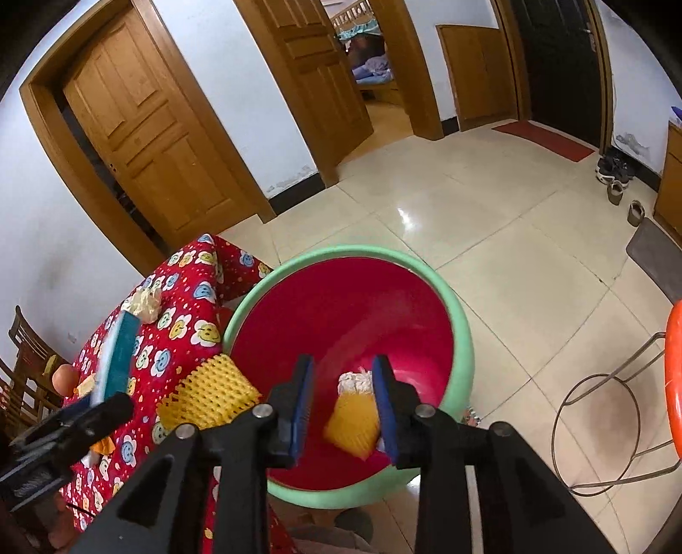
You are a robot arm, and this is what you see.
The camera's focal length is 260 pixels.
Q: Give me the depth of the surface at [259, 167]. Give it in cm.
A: Looking through the camera, the surface at [259, 167] is about 136.0 centimetres away.
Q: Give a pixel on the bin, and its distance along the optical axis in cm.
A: [463, 337], 15.6 centimetres
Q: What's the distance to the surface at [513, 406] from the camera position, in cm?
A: The camera sees the surface at [513, 406] at a depth of 50.5 centimetres.
